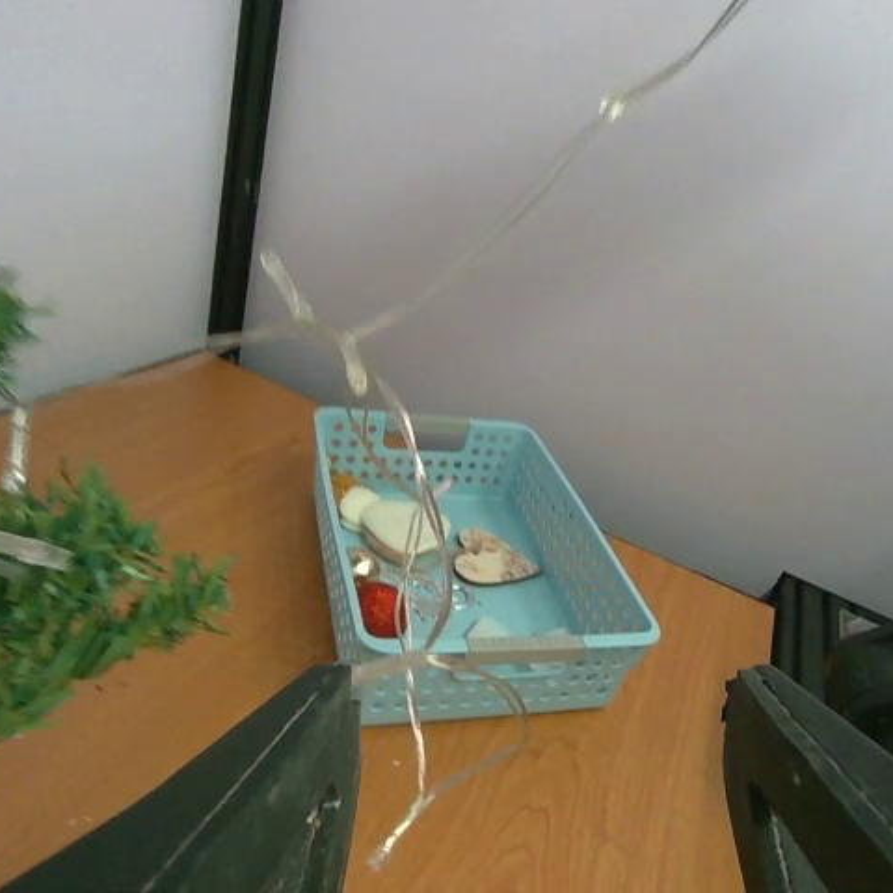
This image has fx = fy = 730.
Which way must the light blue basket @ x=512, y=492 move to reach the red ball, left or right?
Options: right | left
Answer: left
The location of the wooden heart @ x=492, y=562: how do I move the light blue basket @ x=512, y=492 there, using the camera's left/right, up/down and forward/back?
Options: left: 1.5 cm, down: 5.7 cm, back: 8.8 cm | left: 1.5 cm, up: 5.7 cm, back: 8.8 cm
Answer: left: 1.5 cm, down: 5.7 cm, back: 8.8 cm
